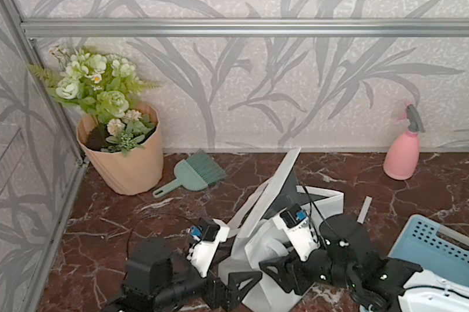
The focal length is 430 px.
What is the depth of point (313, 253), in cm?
73.1
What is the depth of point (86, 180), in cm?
117.5
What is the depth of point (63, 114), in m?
1.14
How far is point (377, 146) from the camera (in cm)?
128.3
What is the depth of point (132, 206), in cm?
111.7
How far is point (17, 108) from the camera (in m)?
0.98
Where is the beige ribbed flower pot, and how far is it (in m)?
(139, 172), 1.037 m
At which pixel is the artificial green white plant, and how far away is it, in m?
(107, 101), 0.932 m
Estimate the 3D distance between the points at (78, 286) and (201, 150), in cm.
48.4
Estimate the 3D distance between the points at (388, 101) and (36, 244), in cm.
98.4
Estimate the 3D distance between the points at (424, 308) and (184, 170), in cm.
78.8
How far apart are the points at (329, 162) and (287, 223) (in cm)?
52.5
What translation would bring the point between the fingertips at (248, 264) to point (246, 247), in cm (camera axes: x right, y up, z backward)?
-0.2, 3.4, 2.5
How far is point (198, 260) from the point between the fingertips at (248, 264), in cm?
11.2
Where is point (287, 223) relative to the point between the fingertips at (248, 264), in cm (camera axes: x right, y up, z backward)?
6.9, 7.9, 6.3
